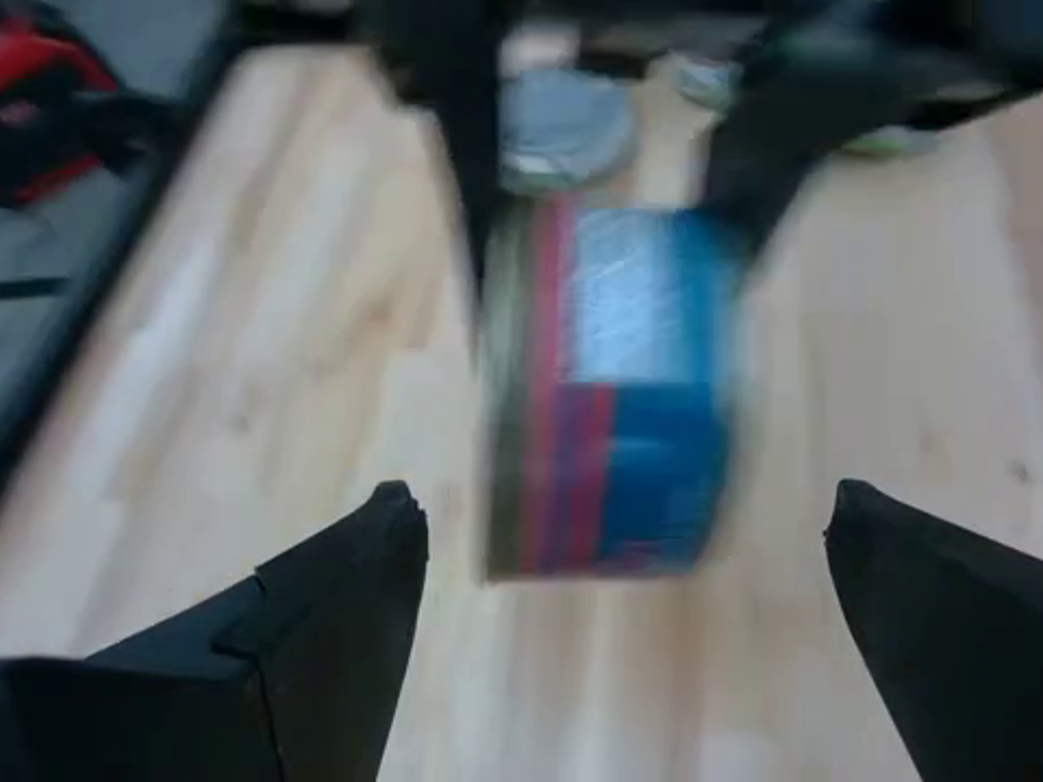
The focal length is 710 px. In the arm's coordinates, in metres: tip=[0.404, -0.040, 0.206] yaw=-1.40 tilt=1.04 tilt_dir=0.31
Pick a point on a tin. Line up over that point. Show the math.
Tin: at (607, 392)
Where the gripper would land: (648, 588)
Offset right in the picture ≈ -0.001 m
Offset up in the picture ≈ 0.023 m
Picture right, in the arm's axes = (cos(yaw), sin(yaw)) = (cos(-1.40), sin(-1.40)) = (0.170, -0.985)
Picture up, in the arm's axes = (-sin(yaw), cos(yaw)) = (0.985, 0.170)
Move = offset right * picture right + offset up * picture up = -0.001 * (0.170, -0.985) + 0.023 * (0.985, 0.170) = (0.022, 0.005) m
Goal = tip + move = (0.404, -0.040) + (0.022, 0.005) = (0.426, -0.035) m
Length of the move = sqrt(0.022^2 + 0.005^2) = 0.023 m
Lined up before the move (within 0.02 m)? 0.023 >= 0.02, so no
